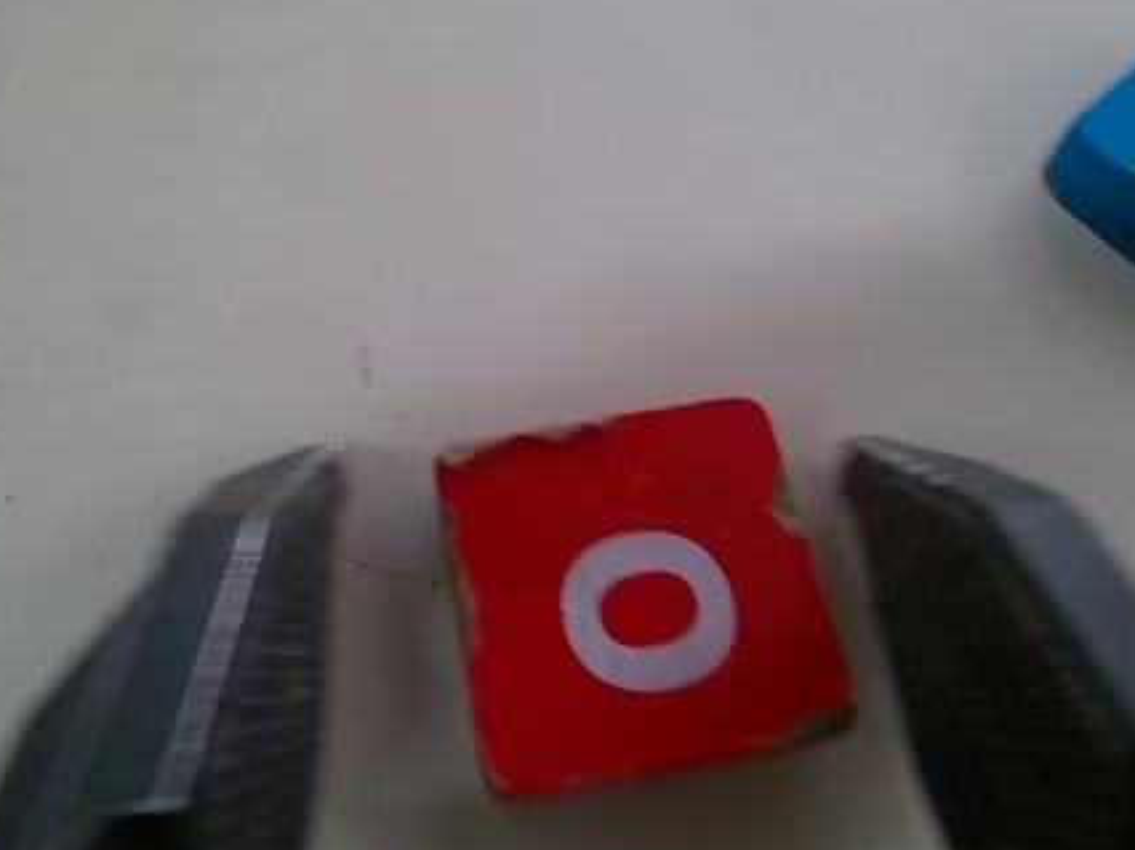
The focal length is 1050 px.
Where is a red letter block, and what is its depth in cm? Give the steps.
Position in the image: (651, 635)
Endpoints: (611, 418), (676, 769)
Size in the image = sqrt((676 - 611)^2 + (769 - 418)^2) = 357 px
True size ≈ 3.2 cm
Depth = focal length * true size / size in the image = 1050 * 3.2 / 357 = 9.4 cm
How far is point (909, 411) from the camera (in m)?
0.112
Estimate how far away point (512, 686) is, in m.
0.090
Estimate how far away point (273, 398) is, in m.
0.111
